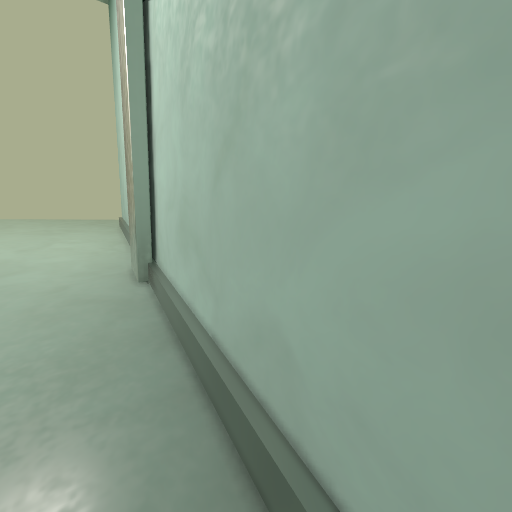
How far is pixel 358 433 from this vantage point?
0.376 m

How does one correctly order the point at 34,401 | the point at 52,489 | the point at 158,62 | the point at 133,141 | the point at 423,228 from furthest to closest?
1. the point at 133,141
2. the point at 158,62
3. the point at 34,401
4. the point at 52,489
5. the point at 423,228

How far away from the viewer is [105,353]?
0.983 meters

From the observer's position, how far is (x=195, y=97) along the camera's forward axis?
33.61 inches

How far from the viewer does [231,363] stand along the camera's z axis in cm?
75.9

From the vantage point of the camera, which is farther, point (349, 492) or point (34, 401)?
point (34, 401)

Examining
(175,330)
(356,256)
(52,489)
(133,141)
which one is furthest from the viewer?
(133,141)

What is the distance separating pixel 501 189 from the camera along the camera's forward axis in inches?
8.79

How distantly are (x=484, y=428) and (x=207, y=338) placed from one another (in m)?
0.765

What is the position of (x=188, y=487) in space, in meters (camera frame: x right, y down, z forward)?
(-0.152, 0.523, 0.559)

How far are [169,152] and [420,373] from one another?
1272mm

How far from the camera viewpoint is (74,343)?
1031 mm

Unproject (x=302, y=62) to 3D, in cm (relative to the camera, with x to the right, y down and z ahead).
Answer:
(7.8, -32.7, 41.8)

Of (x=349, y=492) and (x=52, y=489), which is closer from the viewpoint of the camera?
(x=349, y=492)

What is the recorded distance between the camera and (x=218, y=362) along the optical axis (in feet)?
2.513

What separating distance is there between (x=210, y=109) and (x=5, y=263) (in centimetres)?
222.3

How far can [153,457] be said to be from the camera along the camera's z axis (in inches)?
24.28

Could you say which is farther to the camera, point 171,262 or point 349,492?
point 171,262

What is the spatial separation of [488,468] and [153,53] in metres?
1.874

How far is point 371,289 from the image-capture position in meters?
0.340

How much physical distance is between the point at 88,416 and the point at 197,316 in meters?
0.442

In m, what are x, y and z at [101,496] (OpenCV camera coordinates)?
(-0.332, 0.517, 0.533)

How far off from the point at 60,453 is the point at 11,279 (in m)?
1.563
